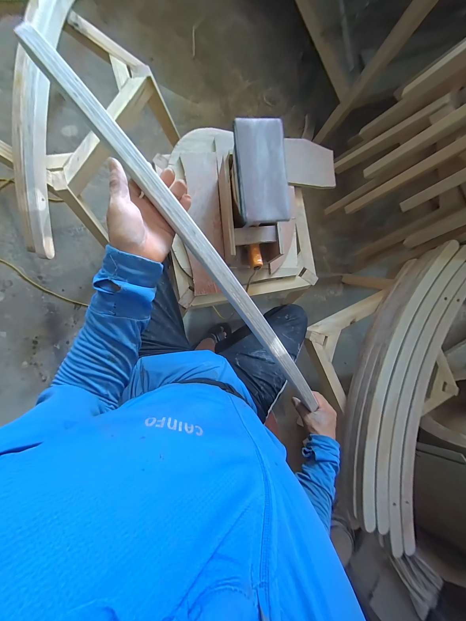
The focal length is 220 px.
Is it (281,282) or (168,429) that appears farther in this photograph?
(281,282)

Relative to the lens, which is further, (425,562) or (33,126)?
(425,562)

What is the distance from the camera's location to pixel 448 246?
2.232 feet

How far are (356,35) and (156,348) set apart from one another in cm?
127.2

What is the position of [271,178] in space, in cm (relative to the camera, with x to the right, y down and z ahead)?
(8.3, -28.7, 48.4)

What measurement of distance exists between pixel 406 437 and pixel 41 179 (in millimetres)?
1253

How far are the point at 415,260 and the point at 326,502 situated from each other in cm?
77.7

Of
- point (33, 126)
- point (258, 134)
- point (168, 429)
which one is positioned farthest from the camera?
point (33, 126)

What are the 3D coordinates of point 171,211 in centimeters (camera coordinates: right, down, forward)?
(-8.4, -13.5, 30.4)

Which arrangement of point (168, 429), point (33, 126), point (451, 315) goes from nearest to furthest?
point (168, 429) < point (33, 126) < point (451, 315)

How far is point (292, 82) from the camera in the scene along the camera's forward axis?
113.6cm

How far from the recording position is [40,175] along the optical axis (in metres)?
0.576

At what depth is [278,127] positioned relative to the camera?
0.479 m

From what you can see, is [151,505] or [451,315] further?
[451,315]

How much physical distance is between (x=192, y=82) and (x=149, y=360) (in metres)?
1.342

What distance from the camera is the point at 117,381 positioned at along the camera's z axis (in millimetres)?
330

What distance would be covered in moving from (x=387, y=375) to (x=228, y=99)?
55.41 inches

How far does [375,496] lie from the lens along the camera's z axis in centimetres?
65.6

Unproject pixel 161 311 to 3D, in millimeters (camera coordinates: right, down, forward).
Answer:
(-165, 1, 518)

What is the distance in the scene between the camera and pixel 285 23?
46.30 inches

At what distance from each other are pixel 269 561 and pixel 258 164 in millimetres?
584

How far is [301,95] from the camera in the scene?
1135 mm

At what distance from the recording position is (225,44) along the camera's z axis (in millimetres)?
1135
